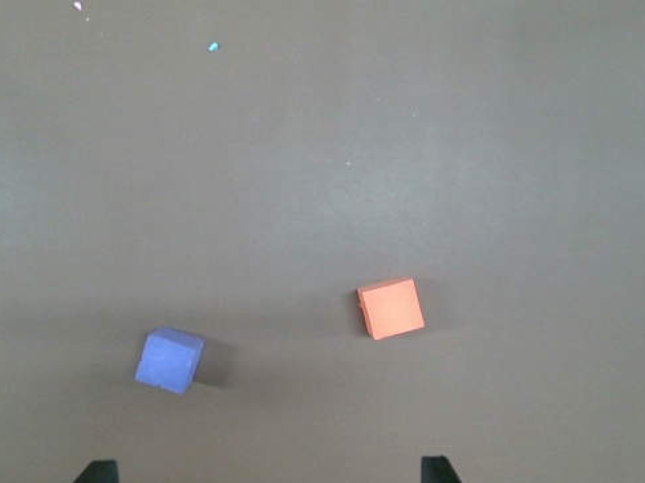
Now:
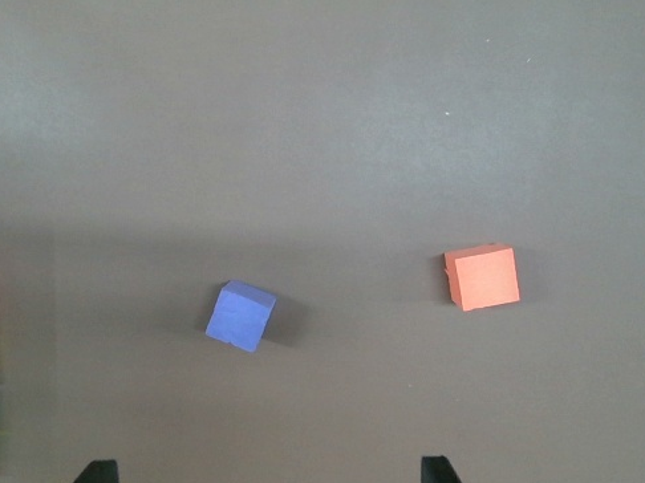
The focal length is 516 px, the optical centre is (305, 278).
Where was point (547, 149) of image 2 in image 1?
[438, 190]
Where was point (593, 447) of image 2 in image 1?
[513, 463]
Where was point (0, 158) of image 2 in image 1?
out of view
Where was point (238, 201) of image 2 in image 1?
[163, 252]
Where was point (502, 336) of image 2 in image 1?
[417, 362]
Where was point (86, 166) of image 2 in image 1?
[17, 227]
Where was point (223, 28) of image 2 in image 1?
[142, 98]
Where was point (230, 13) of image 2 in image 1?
[148, 85]
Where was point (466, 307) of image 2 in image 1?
[377, 336]
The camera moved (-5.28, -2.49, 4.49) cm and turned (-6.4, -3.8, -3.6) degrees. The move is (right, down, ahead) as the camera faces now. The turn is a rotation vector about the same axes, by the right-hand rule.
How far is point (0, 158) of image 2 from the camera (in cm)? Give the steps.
Match in image 1: out of view, so can't triangulate
Depth by eye ≈ 63.0 cm
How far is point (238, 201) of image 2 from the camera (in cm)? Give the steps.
Match in image 1: (163, 252)
Lens distortion: small
Without the rotation = (163, 252) rotated by (6.4, 3.8, 3.6) degrees = (201, 187)
Shift in x = 201 - 238 = -37 px
Pixels from centre = 201 - 305 = -104 px
Depth = (focal length · move right - pixels from centre · move ahead) / shift = (516 · (-5.28) - (-104) · 4.49) / (-37) = (-2724.48 - (-466.96)) / (-37) = -2257.52 / (-37) = 61.0 cm
